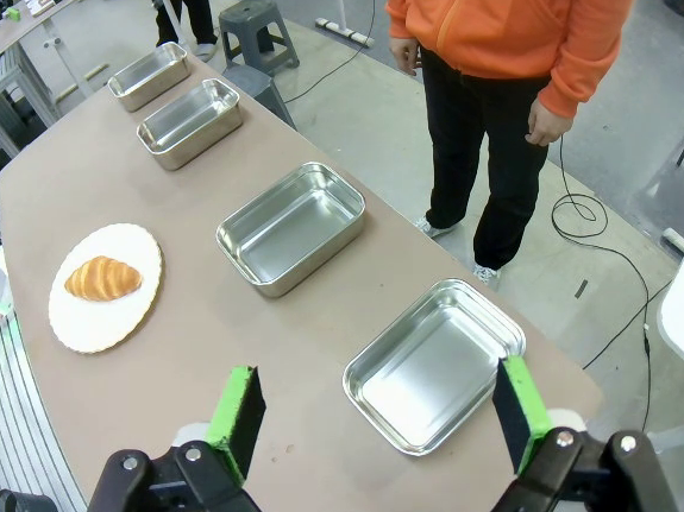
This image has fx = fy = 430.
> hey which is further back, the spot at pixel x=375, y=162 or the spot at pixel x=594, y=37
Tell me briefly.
Farther: the spot at pixel x=375, y=162
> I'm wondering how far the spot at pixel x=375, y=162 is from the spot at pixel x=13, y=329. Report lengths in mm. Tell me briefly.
Just about 1519 mm.
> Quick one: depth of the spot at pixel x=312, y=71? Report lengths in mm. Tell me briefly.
2265 mm from the camera.
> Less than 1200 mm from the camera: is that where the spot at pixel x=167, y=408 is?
yep
